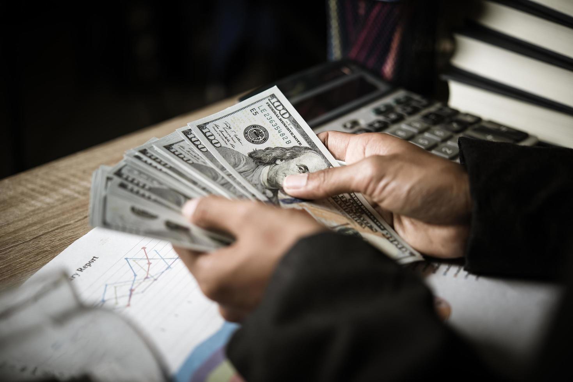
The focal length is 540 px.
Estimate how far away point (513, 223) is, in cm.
26.0
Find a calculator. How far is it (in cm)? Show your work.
Location: (384, 108)
Endpoints: (242, 97), (535, 143)
Size in the image = √((535 − 242)² + (143 − 97)²) = 297 px
Real size ≈ 21.2 cm
Depth = focal length × real size / size in the image = 540 × 21.2 / 297 = 38.5 cm
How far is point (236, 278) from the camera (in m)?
0.234
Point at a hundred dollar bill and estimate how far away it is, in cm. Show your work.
Location: (283, 153)
Endpoints: (219, 112), (414, 260)
Size in the image = √((414 − 219)² + (260 − 112)²) = 245 px
Real size ≈ 13.9 cm
Depth = focal length × real size / size in the image = 540 × 13.9 / 245 = 30.6 cm
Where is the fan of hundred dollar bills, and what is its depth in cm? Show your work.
Location: (229, 173)
Endpoints: (94, 175), (362, 196)
Size in the image = √((362 − 94)² + (196 − 175)²) = 269 px
Real size ≈ 14.5 cm
Depth = focal length × real size / size in the image = 540 × 14.5 / 269 = 29.1 cm
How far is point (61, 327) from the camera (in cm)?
24.3
